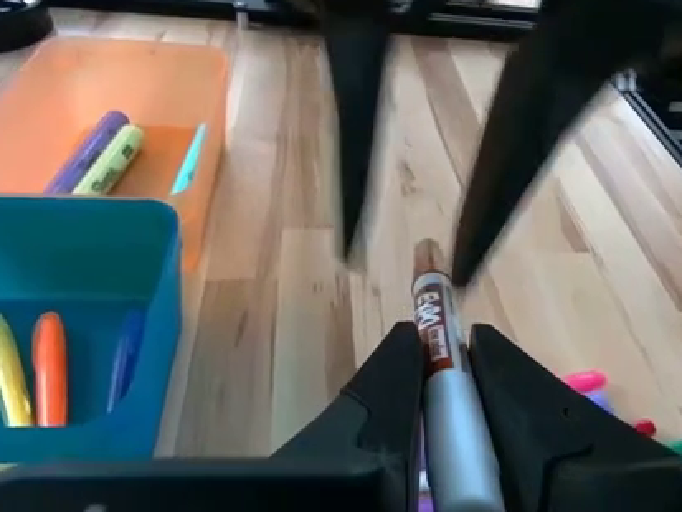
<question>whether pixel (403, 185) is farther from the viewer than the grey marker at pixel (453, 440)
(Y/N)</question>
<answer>Y</answer>
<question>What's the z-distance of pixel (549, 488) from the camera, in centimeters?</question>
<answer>Estimated at 6.1 centimeters.</answer>
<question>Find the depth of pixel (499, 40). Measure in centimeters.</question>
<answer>Estimated at 64.8 centimeters.</answer>
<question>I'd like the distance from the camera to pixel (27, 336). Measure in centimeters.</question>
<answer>Roughly 30.4 centimeters from the viewpoint.</answer>
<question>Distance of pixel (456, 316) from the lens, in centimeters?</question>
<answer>Maybe 10.9 centimeters.</answer>
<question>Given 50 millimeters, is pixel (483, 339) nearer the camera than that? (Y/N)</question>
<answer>N</answer>
